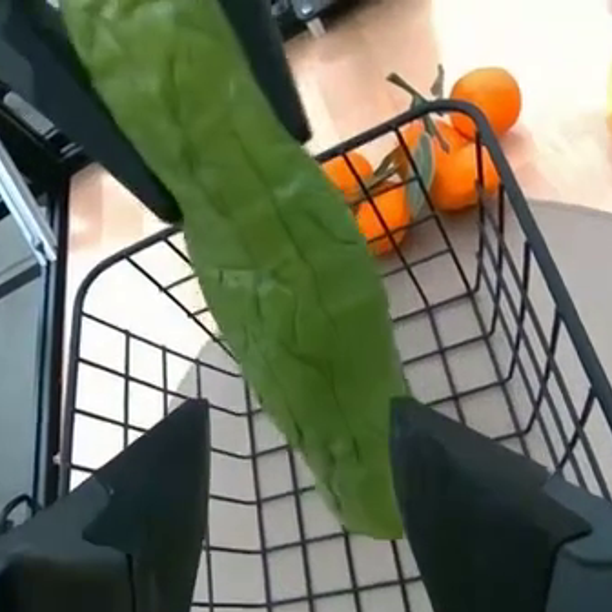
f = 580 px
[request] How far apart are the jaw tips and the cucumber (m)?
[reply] Roughly 0.034 meters.
